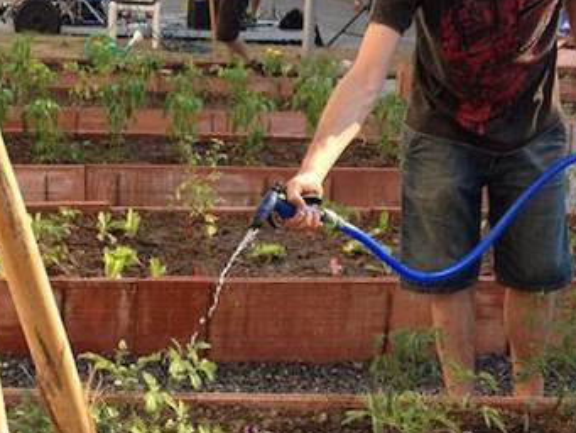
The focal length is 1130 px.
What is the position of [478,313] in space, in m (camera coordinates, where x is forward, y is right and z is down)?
(4.33, 0.70, 0.36)

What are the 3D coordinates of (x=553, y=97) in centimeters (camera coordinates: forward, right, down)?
(329, 74, -34)

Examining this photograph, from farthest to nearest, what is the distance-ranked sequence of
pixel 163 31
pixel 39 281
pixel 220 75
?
pixel 163 31, pixel 220 75, pixel 39 281

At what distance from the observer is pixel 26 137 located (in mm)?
6221

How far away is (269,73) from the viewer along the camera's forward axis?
27.8 feet

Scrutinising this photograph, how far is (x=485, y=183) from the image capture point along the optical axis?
10.9 ft

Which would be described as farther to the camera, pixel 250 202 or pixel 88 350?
pixel 250 202

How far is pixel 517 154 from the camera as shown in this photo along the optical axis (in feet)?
10.6

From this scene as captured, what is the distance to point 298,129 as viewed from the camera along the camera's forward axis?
7001mm

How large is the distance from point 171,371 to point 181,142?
3.28 meters

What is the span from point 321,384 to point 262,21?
1254 cm

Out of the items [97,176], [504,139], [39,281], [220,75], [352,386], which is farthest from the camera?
[220,75]

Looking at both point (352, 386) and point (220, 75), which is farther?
point (220, 75)

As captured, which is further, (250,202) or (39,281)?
(250,202)

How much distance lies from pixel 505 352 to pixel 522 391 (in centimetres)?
104

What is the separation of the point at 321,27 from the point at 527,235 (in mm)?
13731

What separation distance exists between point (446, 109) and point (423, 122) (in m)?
0.08

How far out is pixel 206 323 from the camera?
410 cm

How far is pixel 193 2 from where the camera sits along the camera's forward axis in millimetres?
14920

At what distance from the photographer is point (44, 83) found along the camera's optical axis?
7.08 metres

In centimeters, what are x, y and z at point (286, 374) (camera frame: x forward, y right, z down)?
(408, -1, 56)

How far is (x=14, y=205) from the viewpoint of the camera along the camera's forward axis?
5.70 ft

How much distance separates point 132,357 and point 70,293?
33cm
